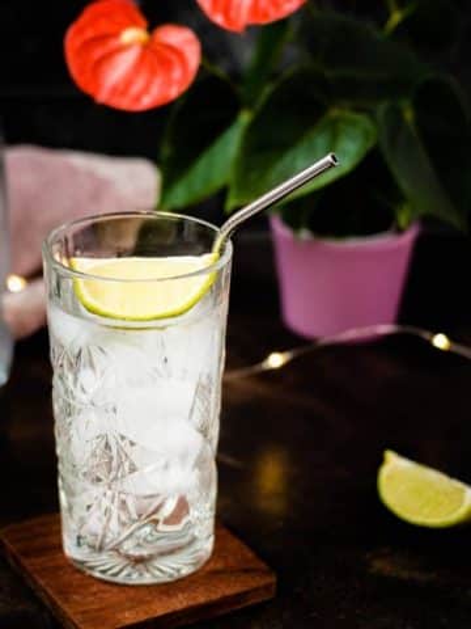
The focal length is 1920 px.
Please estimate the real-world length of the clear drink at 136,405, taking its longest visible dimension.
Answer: 0.164 meters
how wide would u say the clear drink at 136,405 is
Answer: 0.074 meters
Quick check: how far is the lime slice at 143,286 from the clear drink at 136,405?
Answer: 0.056 meters
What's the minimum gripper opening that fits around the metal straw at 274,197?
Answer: 0.006 meters
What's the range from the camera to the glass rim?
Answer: 0.878 meters
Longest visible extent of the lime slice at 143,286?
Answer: 0.059 meters
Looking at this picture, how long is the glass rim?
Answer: 0.083 meters
